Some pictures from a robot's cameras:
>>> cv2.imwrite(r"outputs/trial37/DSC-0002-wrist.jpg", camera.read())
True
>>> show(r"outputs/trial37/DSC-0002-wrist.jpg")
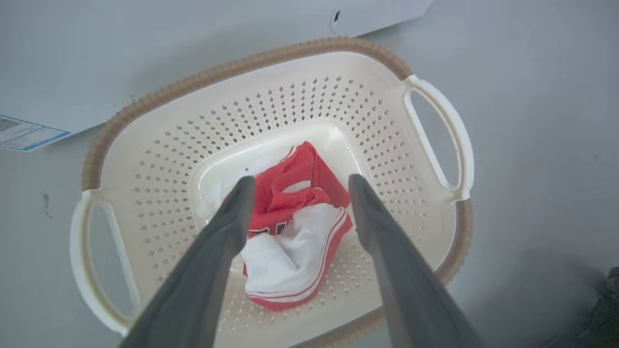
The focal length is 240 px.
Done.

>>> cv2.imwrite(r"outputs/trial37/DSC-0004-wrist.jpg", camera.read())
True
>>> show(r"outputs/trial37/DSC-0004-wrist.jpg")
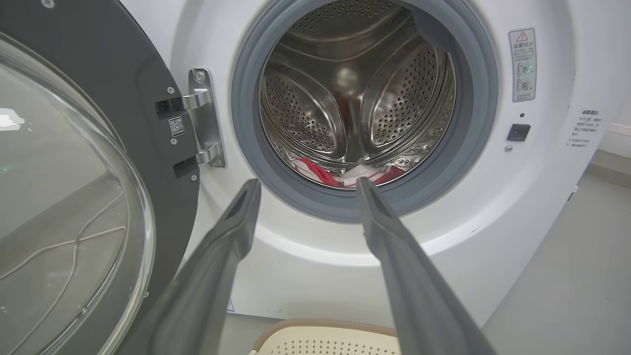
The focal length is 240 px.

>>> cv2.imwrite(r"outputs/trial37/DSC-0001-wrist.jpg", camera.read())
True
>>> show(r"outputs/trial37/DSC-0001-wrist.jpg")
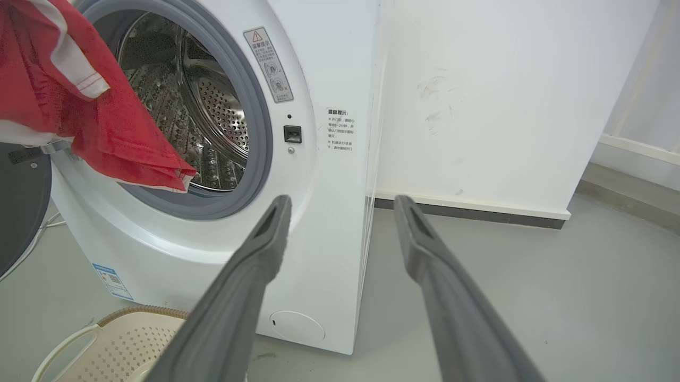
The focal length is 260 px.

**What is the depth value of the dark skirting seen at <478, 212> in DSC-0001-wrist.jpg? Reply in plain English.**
94.5 centimeters from the camera.

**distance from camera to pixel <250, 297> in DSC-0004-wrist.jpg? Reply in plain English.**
The depth is 51.0 centimeters.

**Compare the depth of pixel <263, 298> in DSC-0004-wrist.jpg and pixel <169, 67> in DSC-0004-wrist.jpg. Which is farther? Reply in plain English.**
The more distant is pixel <263, 298> in DSC-0004-wrist.jpg.

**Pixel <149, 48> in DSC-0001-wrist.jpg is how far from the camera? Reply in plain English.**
It's 56.0 centimeters away.

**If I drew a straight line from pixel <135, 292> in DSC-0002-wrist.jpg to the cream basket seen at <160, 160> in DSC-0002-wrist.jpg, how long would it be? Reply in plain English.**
Approximately 12.5 centimeters.

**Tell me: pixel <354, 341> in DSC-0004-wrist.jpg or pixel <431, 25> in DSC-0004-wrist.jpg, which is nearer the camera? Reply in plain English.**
Looks like pixel <431, 25> in DSC-0004-wrist.jpg.

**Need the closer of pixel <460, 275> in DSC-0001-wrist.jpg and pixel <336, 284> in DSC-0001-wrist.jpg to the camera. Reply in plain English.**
The closer one is pixel <460, 275> in DSC-0001-wrist.jpg.

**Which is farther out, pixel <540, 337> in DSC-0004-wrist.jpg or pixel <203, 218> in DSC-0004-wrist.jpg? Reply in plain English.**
I think pixel <540, 337> in DSC-0004-wrist.jpg.

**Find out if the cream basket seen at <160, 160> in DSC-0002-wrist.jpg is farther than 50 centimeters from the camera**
no

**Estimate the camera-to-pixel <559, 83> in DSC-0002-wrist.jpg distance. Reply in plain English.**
Looks like 38.4 centimeters.

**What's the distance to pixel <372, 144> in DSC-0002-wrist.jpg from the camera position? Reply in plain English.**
Roughly 33.0 centimeters from the viewpoint.

